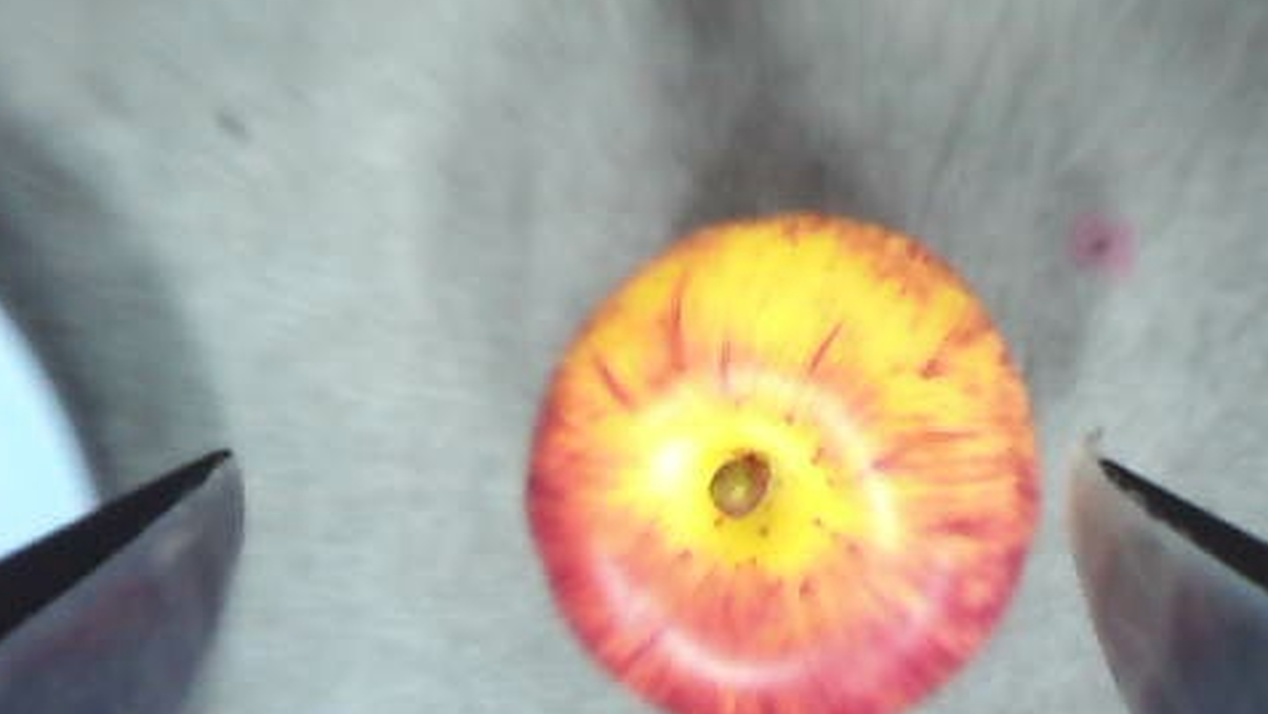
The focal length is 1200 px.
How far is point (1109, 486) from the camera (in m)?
0.124
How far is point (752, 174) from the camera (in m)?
0.218
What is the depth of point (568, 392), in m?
0.168
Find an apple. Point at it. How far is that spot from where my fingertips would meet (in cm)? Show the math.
Where the fingertips would meet: pixel (670, 483), depth ~ 13.4 cm
Apple: pixel (784, 488), depth ~ 16.0 cm
Forward = object depth - fingertip depth = 16.0 - 13.4 = 2.6 cm
Right of the fingertips ~ 1.5 cm
Down from the fingertips ~ 0.6 cm
Straight-line distance = sqrt(forward**2 + right**2 + down**2) = sqrt(2.6**2 + 1.5**2 + 0.6**2) = 3.1 cm
